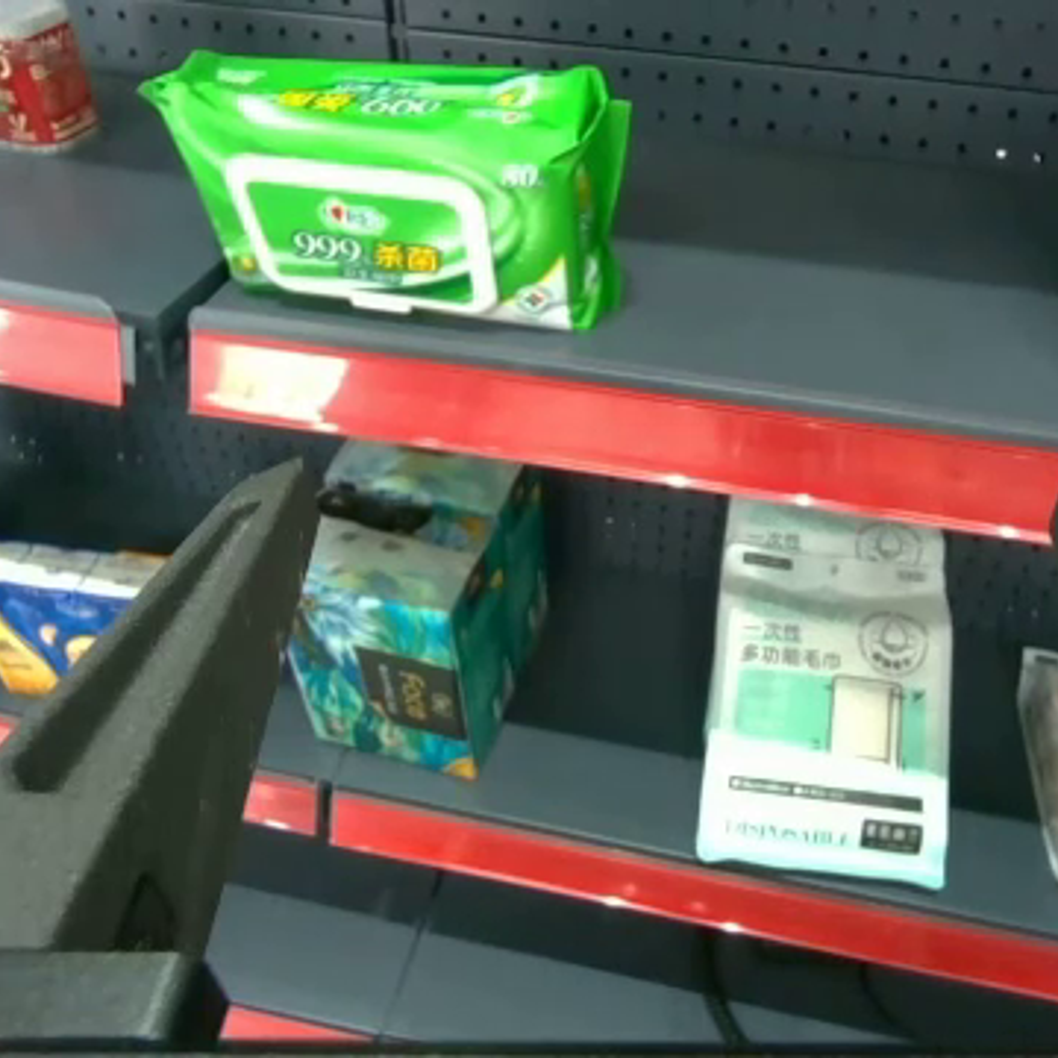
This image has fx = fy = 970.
> Camera-to-grey shelf board seen at <930, 298> range? Answer in a sentence.
Looking through the camera, the grey shelf board seen at <930, 298> is about 48.5 centimetres away.
> So how long's the green packet? Tell me briefly.
The estimated length of the green packet is 17.7 centimetres.
> How wide is the green packet from the gripper's point of view? Answer in a sentence.
To fit around the green packet, the fingers should spread 10.0 centimetres.
> Please tell me the depth of the green packet as seen from the camera. Tell me briefly.
The green packet sits 38.2 centimetres from the camera.
